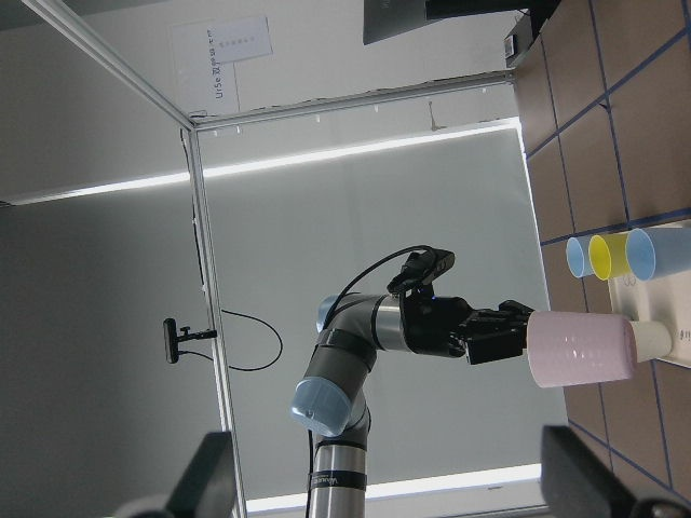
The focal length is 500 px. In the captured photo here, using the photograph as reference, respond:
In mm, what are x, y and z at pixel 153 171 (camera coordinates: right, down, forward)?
(-1012, -460, 2623)

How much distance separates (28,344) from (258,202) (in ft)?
4.97

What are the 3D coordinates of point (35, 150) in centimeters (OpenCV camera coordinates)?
(-166.5, -57.9, 266.5)

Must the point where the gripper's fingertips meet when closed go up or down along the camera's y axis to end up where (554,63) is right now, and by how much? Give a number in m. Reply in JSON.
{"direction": "up", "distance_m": 0.486}

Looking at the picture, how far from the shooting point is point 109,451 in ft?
8.35

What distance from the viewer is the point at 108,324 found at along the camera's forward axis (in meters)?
2.58

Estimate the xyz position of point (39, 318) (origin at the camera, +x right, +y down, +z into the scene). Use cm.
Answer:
(-160.5, 31.2, 260.7)

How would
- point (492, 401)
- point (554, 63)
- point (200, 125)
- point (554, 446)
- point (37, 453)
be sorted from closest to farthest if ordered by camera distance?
point (554, 446) → point (554, 63) → point (200, 125) → point (492, 401) → point (37, 453)

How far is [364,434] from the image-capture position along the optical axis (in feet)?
2.33

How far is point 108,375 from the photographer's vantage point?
256.8 cm

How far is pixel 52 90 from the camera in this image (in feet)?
8.78

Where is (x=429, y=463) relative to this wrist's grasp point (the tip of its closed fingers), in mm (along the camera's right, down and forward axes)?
(310, 753, 1829)

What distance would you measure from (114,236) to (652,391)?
8.133 ft

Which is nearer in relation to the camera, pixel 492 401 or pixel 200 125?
pixel 200 125

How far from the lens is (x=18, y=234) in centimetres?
264.1

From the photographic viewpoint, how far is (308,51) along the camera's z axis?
9.129ft

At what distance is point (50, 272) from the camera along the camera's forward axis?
103.12 inches

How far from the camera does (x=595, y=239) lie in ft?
2.80

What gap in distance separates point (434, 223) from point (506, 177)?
361mm

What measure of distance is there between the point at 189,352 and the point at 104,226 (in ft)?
4.60

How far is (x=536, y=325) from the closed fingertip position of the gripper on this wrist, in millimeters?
427

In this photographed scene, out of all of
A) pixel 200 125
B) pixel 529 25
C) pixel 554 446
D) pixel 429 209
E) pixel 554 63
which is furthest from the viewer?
pixel 429 209

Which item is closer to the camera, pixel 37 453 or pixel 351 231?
pixel 351 231

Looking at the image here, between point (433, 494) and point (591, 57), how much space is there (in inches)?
68.58

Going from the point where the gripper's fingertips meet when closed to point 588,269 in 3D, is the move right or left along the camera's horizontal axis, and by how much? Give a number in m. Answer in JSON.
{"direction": "right", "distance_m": 0.429}

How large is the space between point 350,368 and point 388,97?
1.04 metres

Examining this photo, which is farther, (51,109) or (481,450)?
(51,109)
